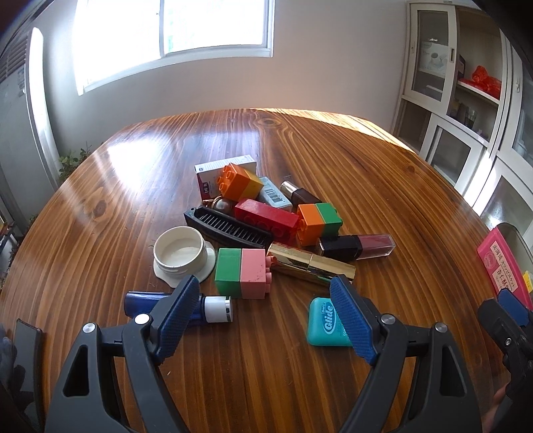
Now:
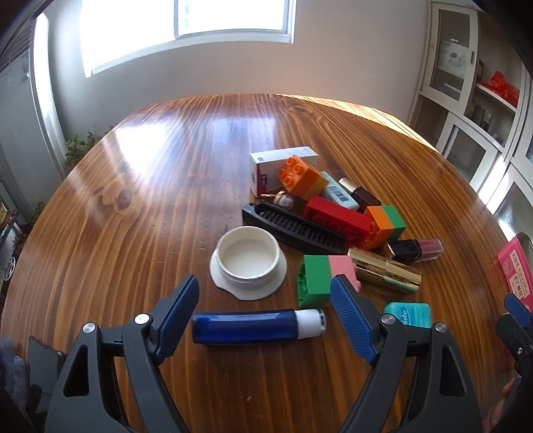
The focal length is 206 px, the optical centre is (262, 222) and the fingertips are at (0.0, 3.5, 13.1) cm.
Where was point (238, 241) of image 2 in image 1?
[177, 239]
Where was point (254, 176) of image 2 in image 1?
[198, 185]
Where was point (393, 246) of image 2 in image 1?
[325, 242]
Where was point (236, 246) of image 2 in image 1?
[174, 244]
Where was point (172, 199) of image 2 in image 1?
[136, 208]
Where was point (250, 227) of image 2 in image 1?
[183, 227]
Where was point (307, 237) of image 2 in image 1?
[236, 236]
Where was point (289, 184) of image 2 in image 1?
[222, 189]
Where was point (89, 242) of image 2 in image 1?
[69, 244]
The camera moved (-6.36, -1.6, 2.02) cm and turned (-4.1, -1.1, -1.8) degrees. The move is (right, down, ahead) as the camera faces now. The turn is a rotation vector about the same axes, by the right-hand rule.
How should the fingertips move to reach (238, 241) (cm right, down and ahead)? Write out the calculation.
Same point in image 1: (177, 239)
Lens distortion: too large to triangulate
Depth by eye: about 17.5 cm
Right of the camera = (x - centre x) * depth / focal length = (238 - 262) * 17.5 / 206 = -2.0 cm
Down from the camera = (y - centre y) * depth / focal length = (241 - 222) * 17.5 / 206 = 1.6 cm
Offset = (right, down, depth) - fingertips = (-2.0, 1.6, 17.5) - (0.0, 3.5, 13.1) = (-2.0, -1.9, 4.4) cm
Between the fingers? no
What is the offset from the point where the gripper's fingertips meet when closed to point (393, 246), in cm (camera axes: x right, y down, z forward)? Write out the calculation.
Same point in image 1: (325, 242)
Lens distortion: too large to triangulate
Depth by eye: about 16.8 cm
Right of the camera: about 12.5 cm
Down from the camera: about 2.3 cm
Offset = (right, down, depth) - fingertips = (12.5, 2.3, 16.8) - (0.0, 3.5, 13.1) = (12.5, -1.2, 3.7) cm
Between the fingers? no
